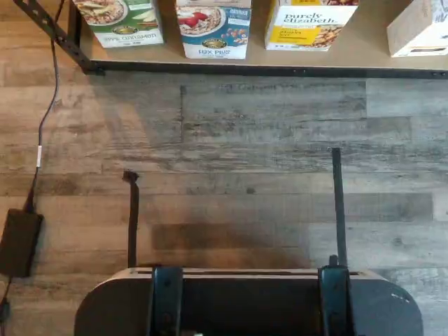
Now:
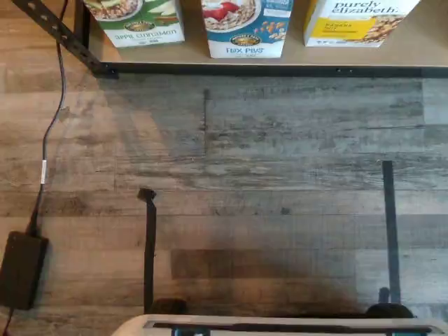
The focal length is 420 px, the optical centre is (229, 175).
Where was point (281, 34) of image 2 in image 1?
[244, 39]
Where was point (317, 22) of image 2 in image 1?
[273, 30]
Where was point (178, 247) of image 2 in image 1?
[158, 222]
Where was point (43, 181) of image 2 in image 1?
[38, 165]
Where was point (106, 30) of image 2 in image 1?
[96, 33]
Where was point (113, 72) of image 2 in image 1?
[100, 69]
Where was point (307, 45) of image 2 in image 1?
[267, 48]
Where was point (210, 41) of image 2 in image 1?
[185, 44]
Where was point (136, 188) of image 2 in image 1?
[121, 171]
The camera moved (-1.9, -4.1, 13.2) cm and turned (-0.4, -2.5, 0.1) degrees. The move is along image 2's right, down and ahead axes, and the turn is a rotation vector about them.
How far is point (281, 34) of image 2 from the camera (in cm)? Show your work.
In image 1: (244, 39)
Lens distortion: small
With the camera's turn undone = (244, 39) rotated by (0.4, 2.5, -0.1) degrees = (262, 35)
Disparity in x = 262 − 281 = -19 px
Pixels from centre = 262 − 229 = 33 px
Depth = (focal length × move right − pixels from centre × move ahead) ÷ disparity = (420 × (-1.9) − 33 × 13.2) ÷ (-19) = (-798 − 435.6) ÷ (-19) = -1233.6 ÷ (-19) = 64.9 cm
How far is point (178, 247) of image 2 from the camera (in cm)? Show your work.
In image 1: (158, 222)
Lens distortion: small
With the camera's turn undone = (158, 222) rotated by (0.4, 2.5, -0.1) degrees = (177, 219)
Disparity in y = 219 − 247 = -28 px
Pixels from centre = 219 − 175 = 44 px
Depth = (focal length × move down − pixels from centre × move ahead) ÷ disparity = (420 × (-4.1) − 44 × 13.2) ÷ (-28) = (-1722 − 580.8) ÷ (-28) = -2302.8 ÷ (-28) = 82.2 cm
